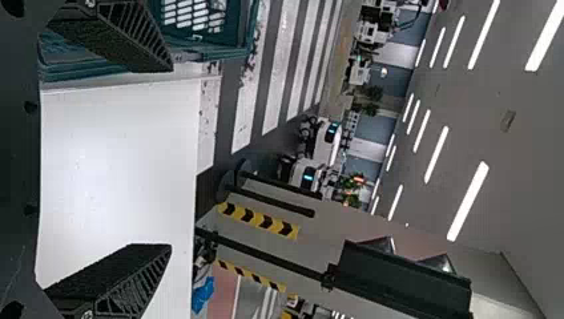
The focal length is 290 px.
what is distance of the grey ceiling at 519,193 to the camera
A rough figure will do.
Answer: 279 cm.
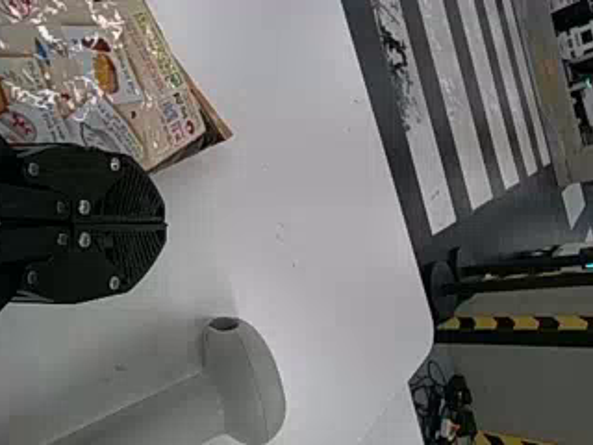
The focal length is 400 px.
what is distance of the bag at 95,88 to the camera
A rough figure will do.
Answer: 19 cm.
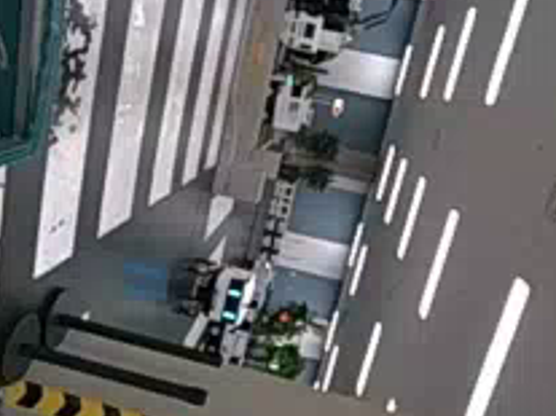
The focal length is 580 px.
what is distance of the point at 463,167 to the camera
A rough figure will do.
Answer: 668 cm.
